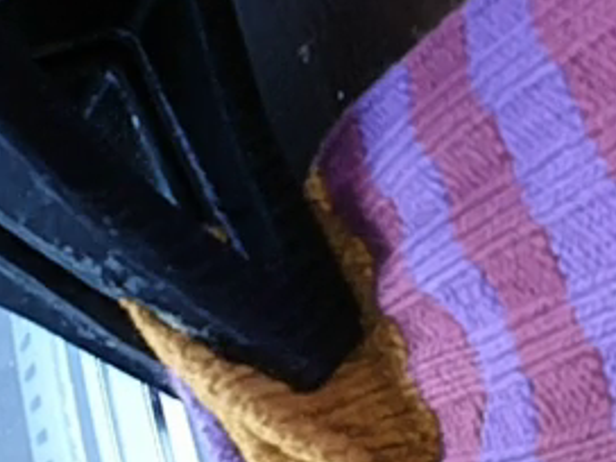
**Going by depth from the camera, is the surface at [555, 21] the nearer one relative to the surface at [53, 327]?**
Yes.

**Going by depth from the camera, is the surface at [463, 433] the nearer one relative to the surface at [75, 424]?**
Yes.

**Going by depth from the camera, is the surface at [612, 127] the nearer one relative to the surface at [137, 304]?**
Yes.

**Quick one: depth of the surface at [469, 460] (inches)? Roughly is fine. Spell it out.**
Three inches.

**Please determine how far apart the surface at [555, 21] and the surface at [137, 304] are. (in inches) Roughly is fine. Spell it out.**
Two inches.

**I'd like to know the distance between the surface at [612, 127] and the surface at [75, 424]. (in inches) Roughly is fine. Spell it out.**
Seven inches.

